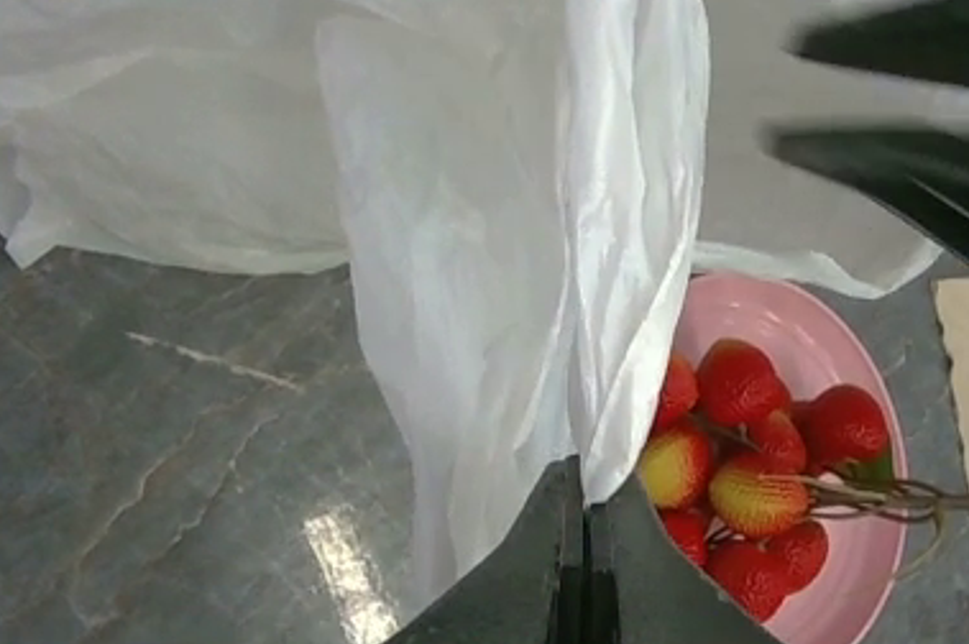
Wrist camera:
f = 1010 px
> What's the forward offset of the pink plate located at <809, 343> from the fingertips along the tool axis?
~260 millimetres
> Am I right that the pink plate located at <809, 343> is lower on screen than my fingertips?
no
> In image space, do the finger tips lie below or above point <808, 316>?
below
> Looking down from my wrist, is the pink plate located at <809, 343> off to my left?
no
